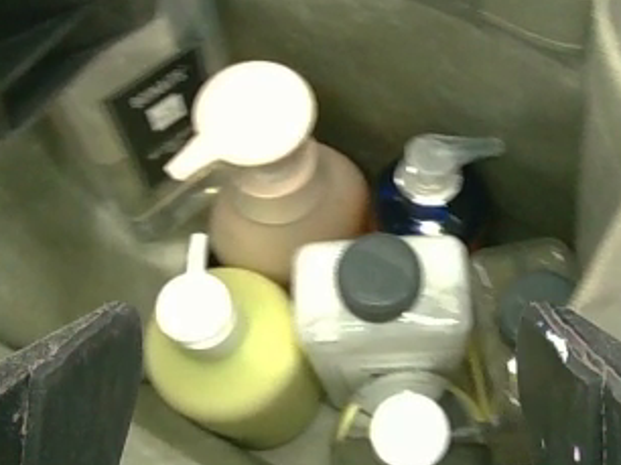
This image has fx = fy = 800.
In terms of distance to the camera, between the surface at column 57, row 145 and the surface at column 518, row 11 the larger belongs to the surface at column 57, row 145.
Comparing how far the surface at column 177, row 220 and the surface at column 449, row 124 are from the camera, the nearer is the surface at column 449, row 124.
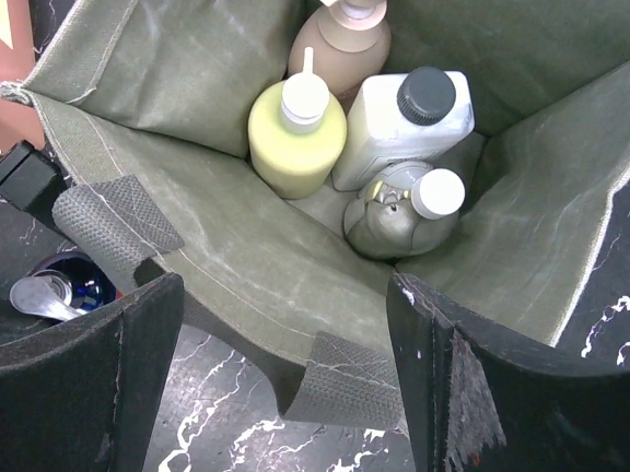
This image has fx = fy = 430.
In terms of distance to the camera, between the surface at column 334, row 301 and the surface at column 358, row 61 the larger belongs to the surface at column 358, row 61.
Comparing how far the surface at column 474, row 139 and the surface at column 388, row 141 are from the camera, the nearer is the surface at column 388, row 141.
